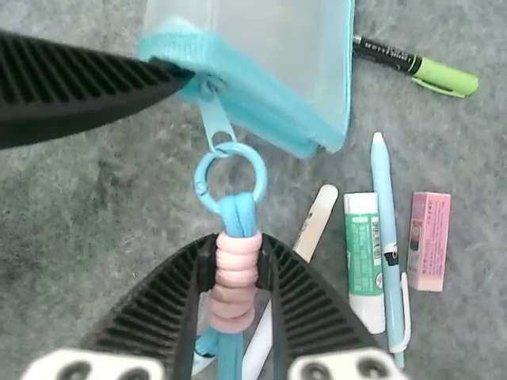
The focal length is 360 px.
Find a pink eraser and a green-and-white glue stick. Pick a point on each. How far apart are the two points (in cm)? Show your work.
Pink eraser: at (429, 241), depth ≈ 22.0 cm
Green-and-white glue stick: at (364, 253), depth ≈ 21.1 cm
Gap in the image plane ≈ 4.3 cm
Depth gap = 22.0 - 21.1 = 0.9 cm
Total distance = √(gap in the image plane² + depth gap²) = √(4.3² + 0.9²) = 4.4 cm
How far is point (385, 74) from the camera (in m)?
0.235
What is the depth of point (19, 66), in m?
0.082
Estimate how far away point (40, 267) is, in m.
0.206
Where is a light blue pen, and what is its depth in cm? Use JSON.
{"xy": [388, 246], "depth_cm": 21.9}
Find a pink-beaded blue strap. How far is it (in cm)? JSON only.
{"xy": [235, 273], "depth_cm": 12.3}
